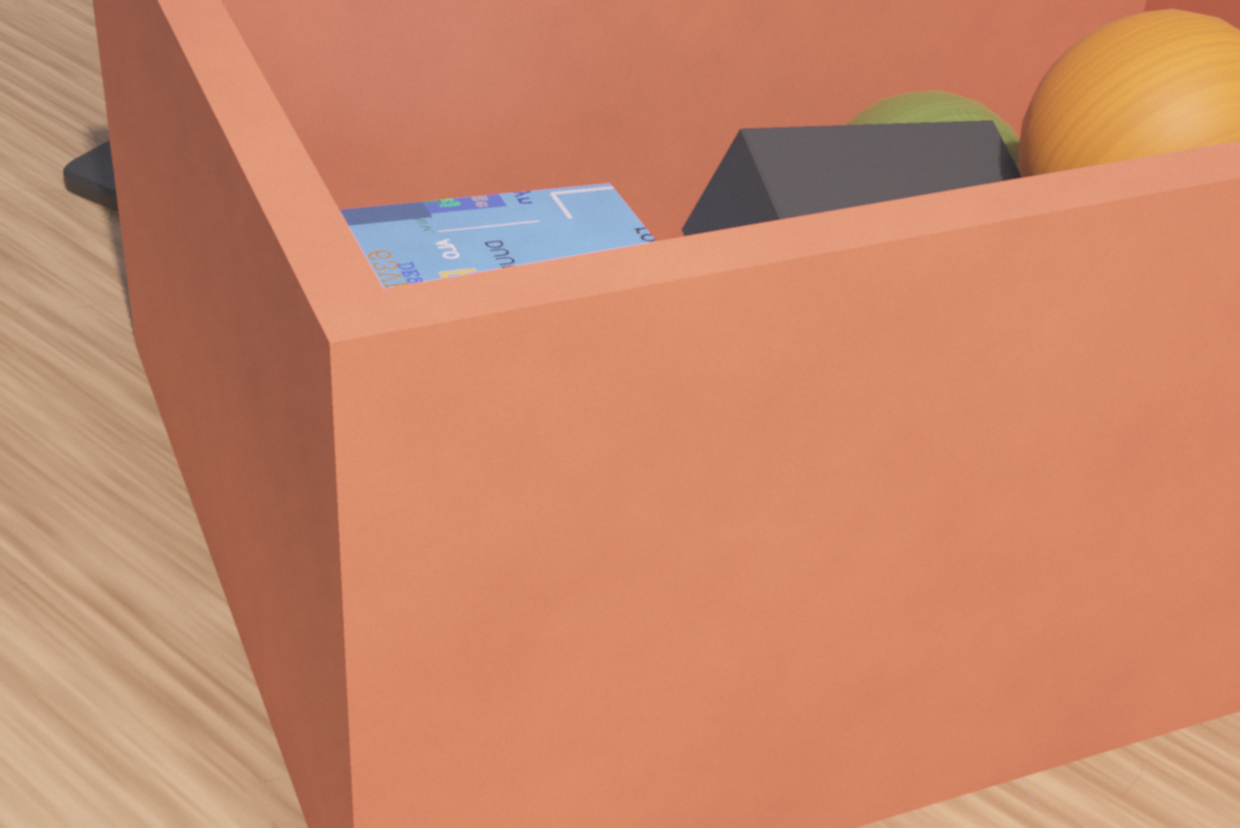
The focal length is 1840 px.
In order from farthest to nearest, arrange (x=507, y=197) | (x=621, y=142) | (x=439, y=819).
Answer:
1. (x=621, y=142)
2. (x=507, y=197)
3. (x=439, y=819)

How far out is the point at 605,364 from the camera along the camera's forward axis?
0.332 meters

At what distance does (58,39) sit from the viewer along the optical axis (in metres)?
0.774

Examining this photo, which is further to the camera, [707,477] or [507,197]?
[507,197]

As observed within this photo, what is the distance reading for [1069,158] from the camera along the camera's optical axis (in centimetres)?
48.4

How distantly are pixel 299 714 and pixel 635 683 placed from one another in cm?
8.3

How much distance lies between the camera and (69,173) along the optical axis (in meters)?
0.668

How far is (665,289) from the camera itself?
328 mm

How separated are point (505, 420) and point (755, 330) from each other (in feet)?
0.164

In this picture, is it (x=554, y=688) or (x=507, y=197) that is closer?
(x=554, y=688)

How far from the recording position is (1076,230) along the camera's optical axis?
0.360 metres

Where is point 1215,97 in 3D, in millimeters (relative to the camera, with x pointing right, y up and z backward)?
(152, 81, -470)

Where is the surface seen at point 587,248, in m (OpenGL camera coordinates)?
(-0.010, 0.049, -0.541)

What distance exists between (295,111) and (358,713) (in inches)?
9.93

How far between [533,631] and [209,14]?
15.6cm

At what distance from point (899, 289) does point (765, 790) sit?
5.34 inches

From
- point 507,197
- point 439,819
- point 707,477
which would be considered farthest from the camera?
point 507,197

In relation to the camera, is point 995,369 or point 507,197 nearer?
point 995,369

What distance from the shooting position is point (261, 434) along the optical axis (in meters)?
0.392

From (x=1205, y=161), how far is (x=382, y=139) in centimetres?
27.9

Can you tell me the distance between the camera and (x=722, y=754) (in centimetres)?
41.2

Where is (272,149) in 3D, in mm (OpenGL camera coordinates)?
(-68, 51, -358)

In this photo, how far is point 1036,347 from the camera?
1.230 feet
